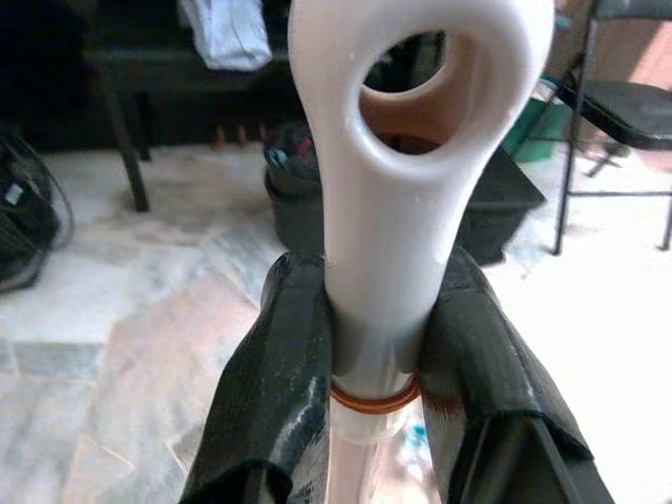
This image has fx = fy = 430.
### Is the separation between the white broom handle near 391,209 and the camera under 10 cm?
Yep.

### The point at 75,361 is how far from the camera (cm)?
Close to 82.6 cm.

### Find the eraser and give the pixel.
This image doesn't seem to have an eraser in it.

